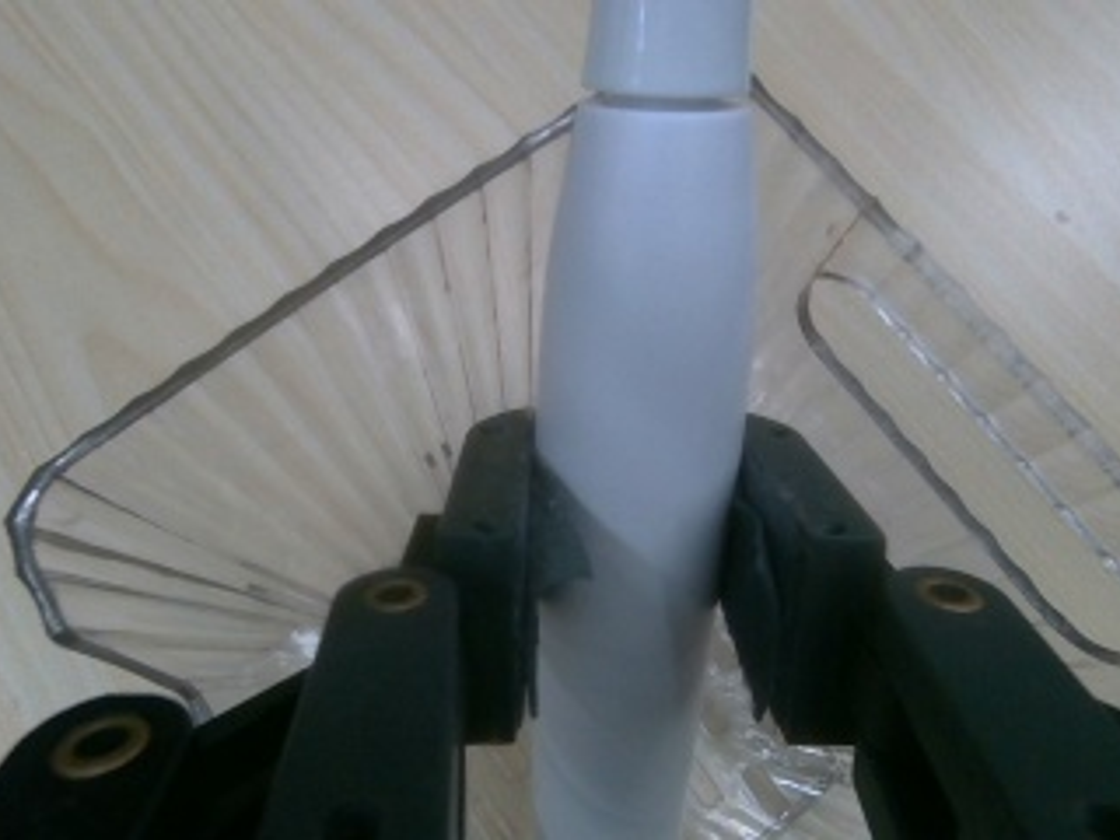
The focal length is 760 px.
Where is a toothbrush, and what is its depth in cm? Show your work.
Location: (645, 327)
Opposite edges: (536, 410), (741, 427)
Span in the image = √((741 - 536)² + (427 - 410)²) = 206 px
Real span ≈ 2.4 cm
Distance from the camera = focal length · real span / span in the image = 760 · 2.4 / 206 = 8.9 cm
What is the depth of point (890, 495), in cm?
19.0
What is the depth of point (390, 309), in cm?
19.8
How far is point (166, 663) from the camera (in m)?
0.168
